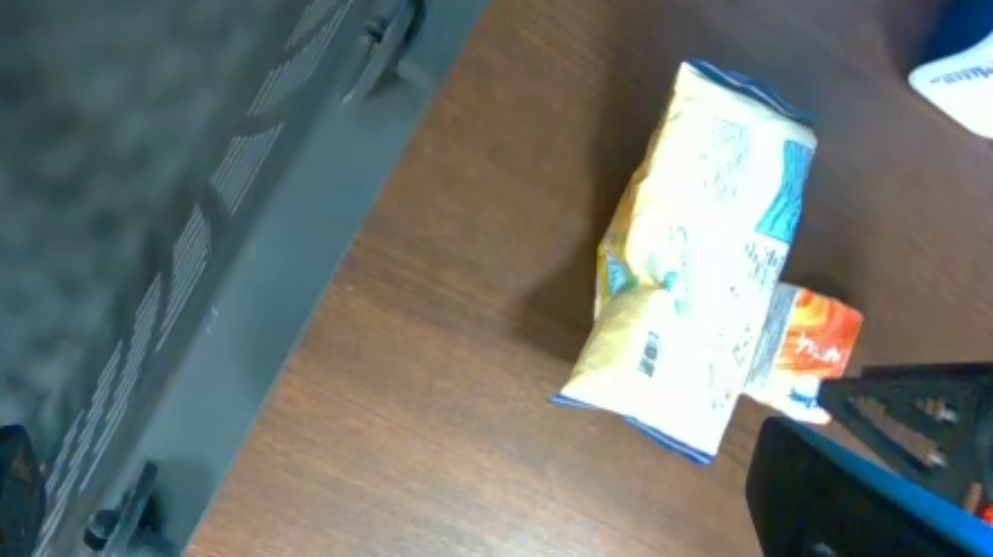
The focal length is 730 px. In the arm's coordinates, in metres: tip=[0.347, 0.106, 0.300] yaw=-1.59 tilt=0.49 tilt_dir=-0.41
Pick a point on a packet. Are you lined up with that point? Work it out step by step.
Packet: at (693, 250)
Spot straight below the gripper: (284, 264)
Gap right in the picture ≈ 0.232 m
Gap up in the picture ≈ 0.009 m
Picture right, in the arm's axes = (cos(yaw), sin(yaw)) = (cos(-1.59), sin(-1.59)) = (-0.019, -1.000)
Picture up, in the arm's axes = (-sin(yaw), cos(yaw)) = (1.000, -0.019)
Move = gap right · picture right + gap up · picture up = 0.232 · (-0.019, -1.000) + 0.009 · (1.000, -0.019) = (0.005, -0.232) m
New position = tip + move = (0.347, 0.106) + (0.005, -0.232) = (0.352, -0.126) m
Length of the move = √(0.005² + (-0.232)²) = 0.232 m
Lined up (within 0.02 m)? 0.232 ≥ 0.02, so no
